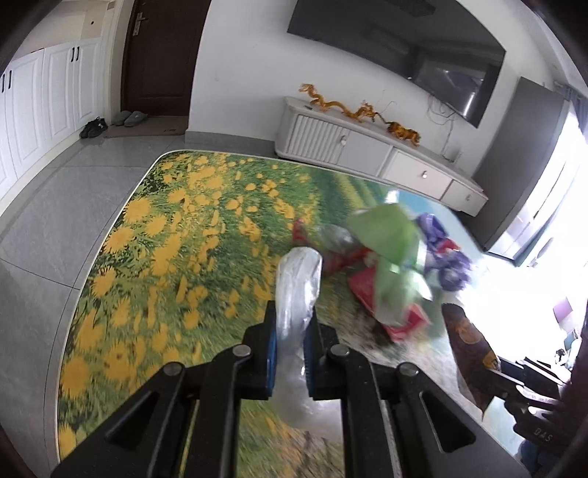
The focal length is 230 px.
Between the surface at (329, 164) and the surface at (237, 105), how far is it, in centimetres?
68.2 centimeters
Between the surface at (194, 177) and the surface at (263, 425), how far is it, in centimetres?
27.0 centimeters
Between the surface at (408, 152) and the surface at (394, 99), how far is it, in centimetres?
40.1 centimeters
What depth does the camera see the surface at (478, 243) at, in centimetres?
153.2 centimeters
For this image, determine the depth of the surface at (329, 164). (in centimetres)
121.6 centimeters
